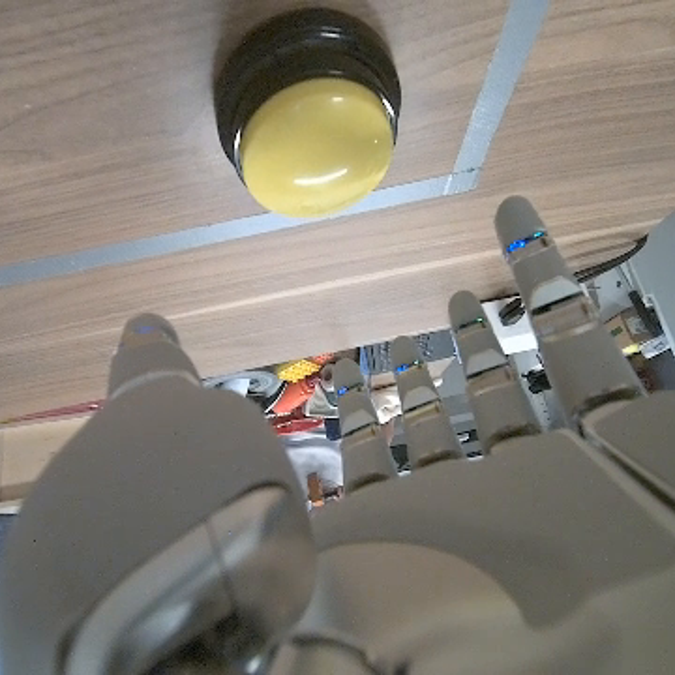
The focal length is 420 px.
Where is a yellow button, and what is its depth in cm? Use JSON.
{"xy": [315, 141], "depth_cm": 17.7}
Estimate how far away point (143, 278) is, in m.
0.30
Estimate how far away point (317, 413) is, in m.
0.87
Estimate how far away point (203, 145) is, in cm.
20.9
